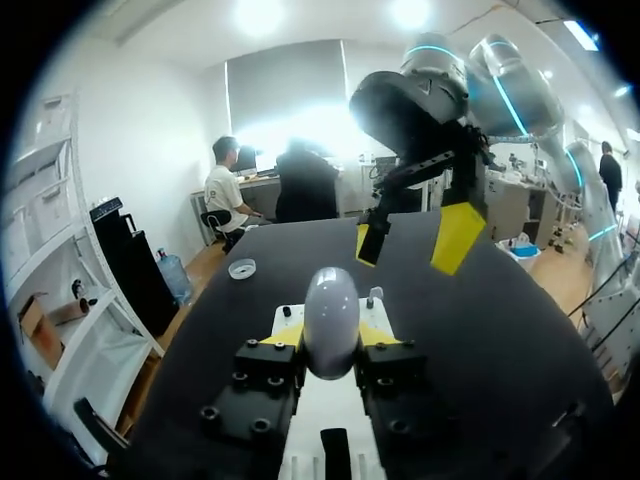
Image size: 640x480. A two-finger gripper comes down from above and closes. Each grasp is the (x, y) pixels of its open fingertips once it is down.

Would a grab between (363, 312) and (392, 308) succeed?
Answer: No

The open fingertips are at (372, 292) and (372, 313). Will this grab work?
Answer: Yes

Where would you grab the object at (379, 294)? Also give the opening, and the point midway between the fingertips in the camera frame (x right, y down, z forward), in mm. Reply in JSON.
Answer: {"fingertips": [[360, 305], [388, 300]], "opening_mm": 42, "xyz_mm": [65, 83, 288]}

